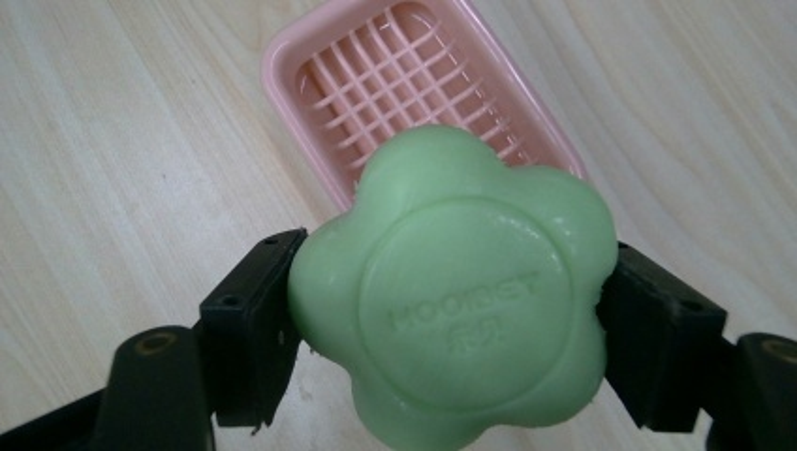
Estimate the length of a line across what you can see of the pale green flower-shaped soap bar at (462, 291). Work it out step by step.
Physical size ≈ 5.8 cm
Edges: (292, 274), (595, 305)
Size in pixels = √((595 − 292)² + (305 − 274)²) = 305 px
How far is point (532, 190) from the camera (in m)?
0.07
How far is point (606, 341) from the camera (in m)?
0.08
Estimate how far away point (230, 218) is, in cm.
18.3
